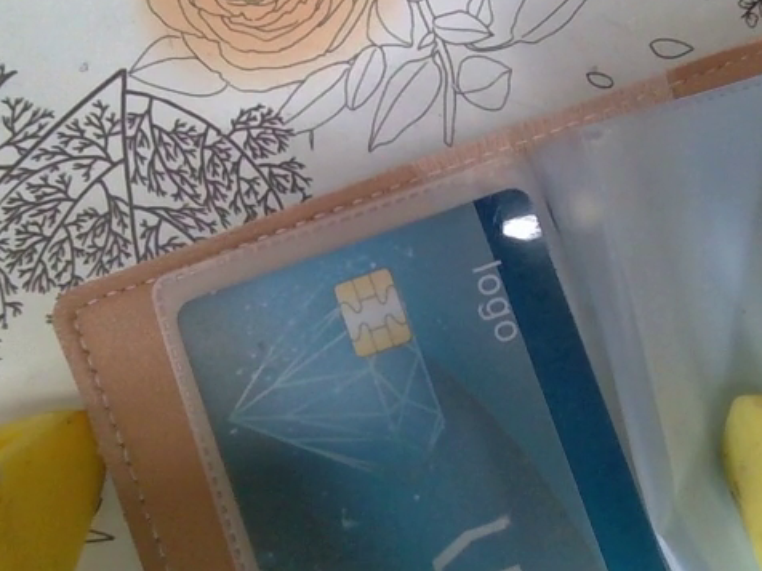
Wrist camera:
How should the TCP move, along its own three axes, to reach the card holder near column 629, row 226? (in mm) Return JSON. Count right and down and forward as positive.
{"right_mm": 34, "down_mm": -27, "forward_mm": 16}
